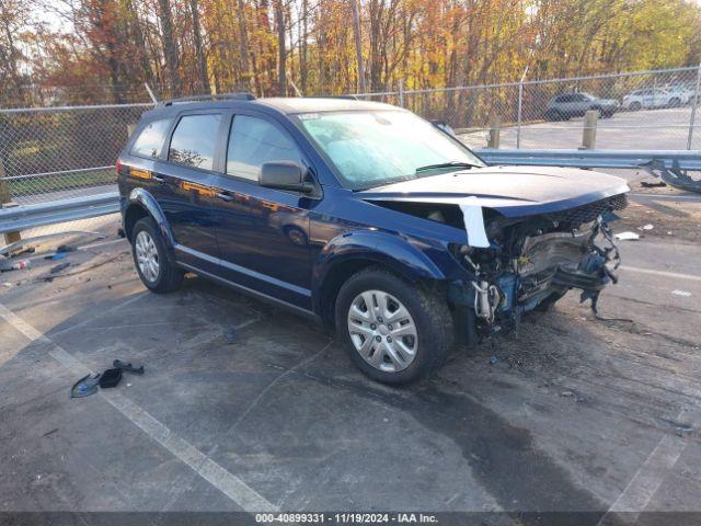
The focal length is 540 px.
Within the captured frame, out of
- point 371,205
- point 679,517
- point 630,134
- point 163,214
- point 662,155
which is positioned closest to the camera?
point 679,517

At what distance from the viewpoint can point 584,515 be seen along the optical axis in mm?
2490

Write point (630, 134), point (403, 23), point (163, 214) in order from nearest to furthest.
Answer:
point (163, 214)
point (630, 134)
point (403, 23)

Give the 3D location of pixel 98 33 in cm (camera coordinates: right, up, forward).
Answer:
(-906, 824, 1950)

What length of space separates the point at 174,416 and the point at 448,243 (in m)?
2.02

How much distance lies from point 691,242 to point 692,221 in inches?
39.0

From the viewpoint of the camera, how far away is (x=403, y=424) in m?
3.24

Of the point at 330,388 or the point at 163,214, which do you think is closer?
the point at 330,388

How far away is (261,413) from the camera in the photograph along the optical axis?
3428 mm

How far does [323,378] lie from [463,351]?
3.61 ft

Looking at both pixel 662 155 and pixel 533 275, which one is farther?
pixel 662 155

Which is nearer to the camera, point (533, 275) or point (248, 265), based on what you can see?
point (533, 275)

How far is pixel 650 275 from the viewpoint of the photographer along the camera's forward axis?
219 inches

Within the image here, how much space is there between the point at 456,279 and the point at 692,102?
10508 millimetres

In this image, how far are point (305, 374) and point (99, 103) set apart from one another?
60.9ft

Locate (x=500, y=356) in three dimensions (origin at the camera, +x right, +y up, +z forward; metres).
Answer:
(1.10, -0.69, 4.00)

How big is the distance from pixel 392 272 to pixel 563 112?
15.7m

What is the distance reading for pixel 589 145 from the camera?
1327 centimetres

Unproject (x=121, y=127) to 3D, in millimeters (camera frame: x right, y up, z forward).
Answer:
(-6179, 3642, 14625)

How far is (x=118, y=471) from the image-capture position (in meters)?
2.94

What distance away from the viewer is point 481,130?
15.8 metres

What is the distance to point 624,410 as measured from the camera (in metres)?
3.27

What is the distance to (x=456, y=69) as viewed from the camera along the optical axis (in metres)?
31.5
